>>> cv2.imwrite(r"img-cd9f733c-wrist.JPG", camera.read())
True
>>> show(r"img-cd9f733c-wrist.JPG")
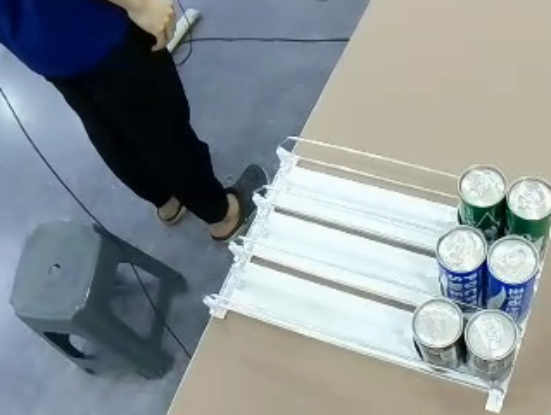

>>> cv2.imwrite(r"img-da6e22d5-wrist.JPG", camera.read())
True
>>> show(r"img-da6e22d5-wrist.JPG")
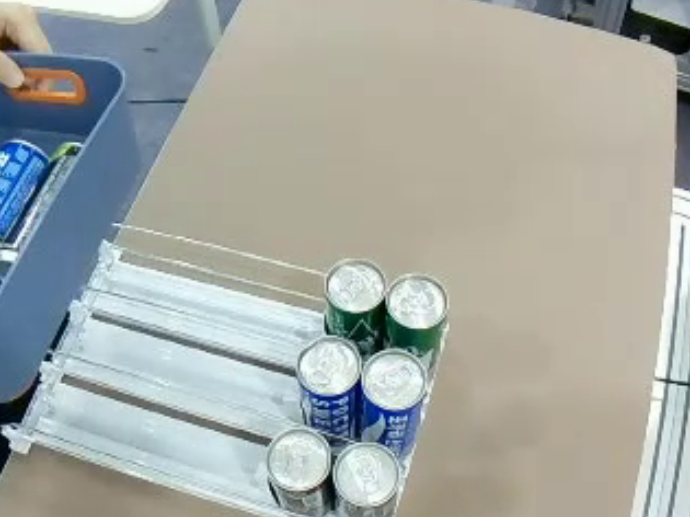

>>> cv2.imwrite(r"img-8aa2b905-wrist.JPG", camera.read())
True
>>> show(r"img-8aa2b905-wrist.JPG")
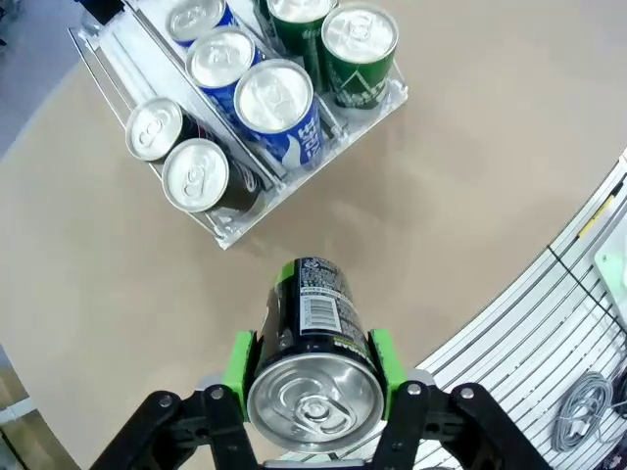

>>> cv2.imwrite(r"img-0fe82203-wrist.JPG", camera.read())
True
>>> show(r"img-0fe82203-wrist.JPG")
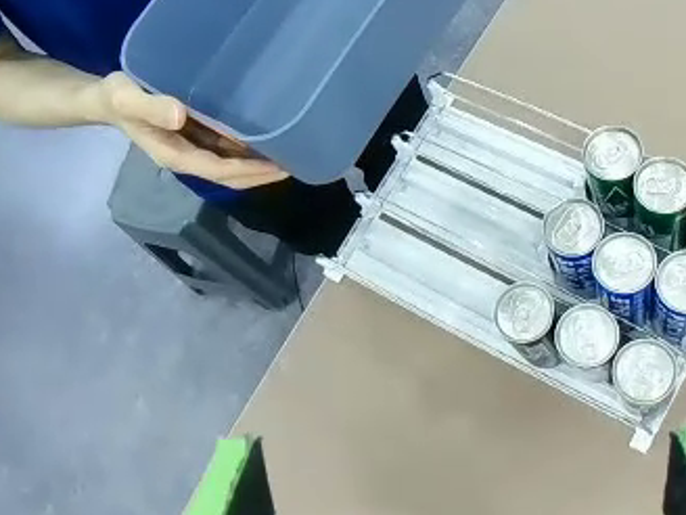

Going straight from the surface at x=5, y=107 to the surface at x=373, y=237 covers 402 mm.
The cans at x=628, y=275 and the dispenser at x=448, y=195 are 267 mm apart.
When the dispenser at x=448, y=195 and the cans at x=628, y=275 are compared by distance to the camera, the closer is the cans.
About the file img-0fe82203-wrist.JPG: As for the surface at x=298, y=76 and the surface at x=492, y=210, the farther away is the surface at x=492, y=210.
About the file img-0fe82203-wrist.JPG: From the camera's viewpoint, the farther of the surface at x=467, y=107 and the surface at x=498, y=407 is the surface at x=467, y=107.
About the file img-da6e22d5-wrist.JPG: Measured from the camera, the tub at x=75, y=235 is 607 mm away.
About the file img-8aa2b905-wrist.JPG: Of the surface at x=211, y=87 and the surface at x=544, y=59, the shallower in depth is the surface at x=211, y=87.
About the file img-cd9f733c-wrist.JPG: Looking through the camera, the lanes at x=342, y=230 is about 795 mm away.
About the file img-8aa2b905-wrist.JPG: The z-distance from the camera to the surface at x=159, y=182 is 373 mm.
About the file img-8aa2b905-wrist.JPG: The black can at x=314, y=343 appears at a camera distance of 116 mm.
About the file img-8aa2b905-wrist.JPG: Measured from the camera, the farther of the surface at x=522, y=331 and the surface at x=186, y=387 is the surface at x=522, y=331.
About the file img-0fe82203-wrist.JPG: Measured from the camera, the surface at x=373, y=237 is 804 mm away.
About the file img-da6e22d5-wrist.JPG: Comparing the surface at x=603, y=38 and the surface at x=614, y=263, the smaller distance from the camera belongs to the surface at x=614, y=263.
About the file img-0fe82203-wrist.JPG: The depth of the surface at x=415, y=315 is 768 mm.
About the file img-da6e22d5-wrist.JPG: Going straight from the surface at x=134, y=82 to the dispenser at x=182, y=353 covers 1654 mm.
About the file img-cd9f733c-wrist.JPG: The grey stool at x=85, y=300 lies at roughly 1458 mm from the camera.
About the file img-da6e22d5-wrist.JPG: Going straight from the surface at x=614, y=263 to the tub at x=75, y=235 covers 558 mm.
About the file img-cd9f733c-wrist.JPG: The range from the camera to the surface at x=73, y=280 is 1494 mm.
